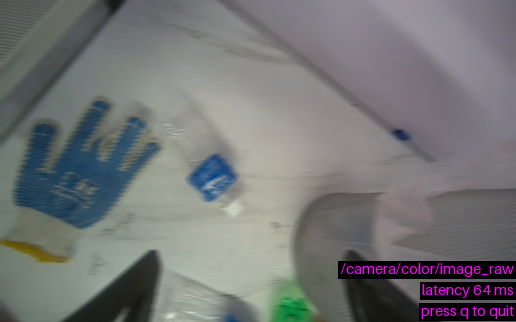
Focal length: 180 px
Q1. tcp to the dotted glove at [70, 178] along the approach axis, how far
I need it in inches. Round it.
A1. 6 in

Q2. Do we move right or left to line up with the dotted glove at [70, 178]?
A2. Left

